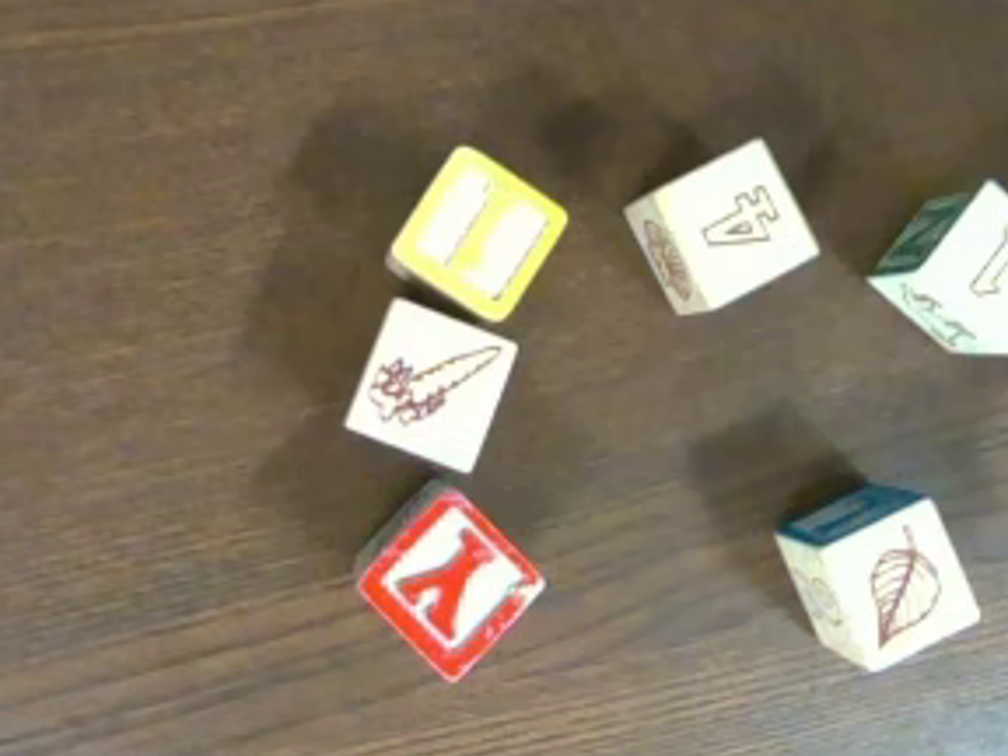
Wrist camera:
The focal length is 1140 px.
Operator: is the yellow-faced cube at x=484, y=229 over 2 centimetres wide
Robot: Yes
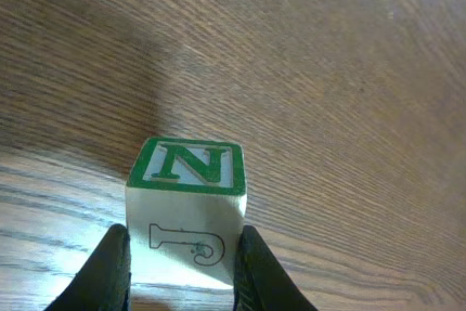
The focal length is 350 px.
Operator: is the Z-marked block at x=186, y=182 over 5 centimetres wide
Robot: No
